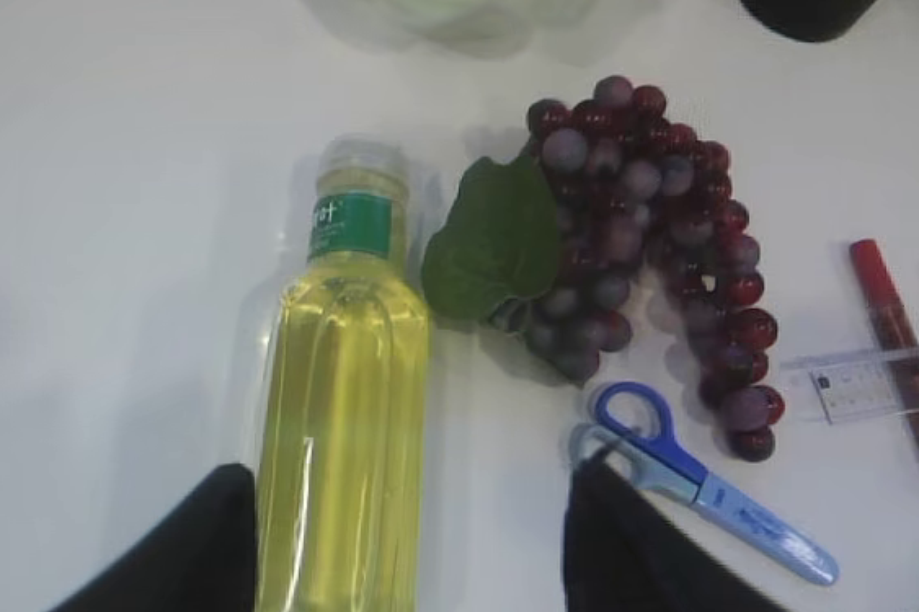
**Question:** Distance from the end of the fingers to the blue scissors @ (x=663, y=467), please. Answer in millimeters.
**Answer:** Around 256 mm, I'd say.

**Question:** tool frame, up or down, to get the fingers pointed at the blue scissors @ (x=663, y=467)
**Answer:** Go down.

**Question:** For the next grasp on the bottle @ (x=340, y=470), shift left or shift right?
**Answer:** That's left.

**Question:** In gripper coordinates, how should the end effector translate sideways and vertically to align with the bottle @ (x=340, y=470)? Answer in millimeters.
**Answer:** Move 23 mm left and 79 mm down.

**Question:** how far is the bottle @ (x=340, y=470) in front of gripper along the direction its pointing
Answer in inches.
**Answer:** Roughly 5.4 in.

